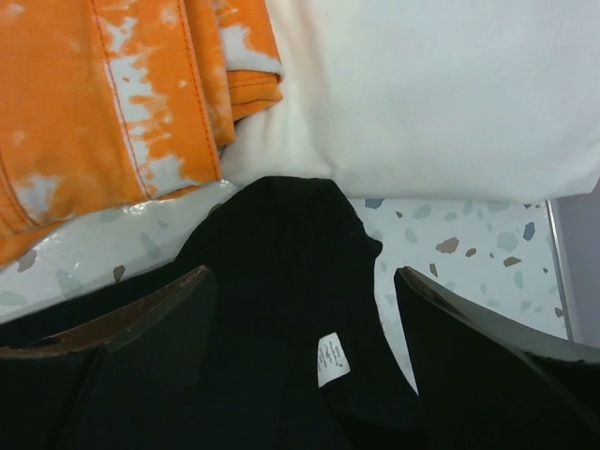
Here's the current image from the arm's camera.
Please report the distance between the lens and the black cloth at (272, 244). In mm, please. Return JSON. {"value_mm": 239}
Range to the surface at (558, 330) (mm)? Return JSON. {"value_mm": 329}
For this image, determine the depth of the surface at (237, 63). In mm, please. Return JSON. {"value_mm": 190}
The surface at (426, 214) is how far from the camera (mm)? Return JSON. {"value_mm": 276}
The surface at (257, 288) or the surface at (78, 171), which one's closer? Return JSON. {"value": "surface at (78, 171)"}
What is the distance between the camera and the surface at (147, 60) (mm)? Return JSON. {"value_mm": 167}
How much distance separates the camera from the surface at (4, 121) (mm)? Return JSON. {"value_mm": 153}
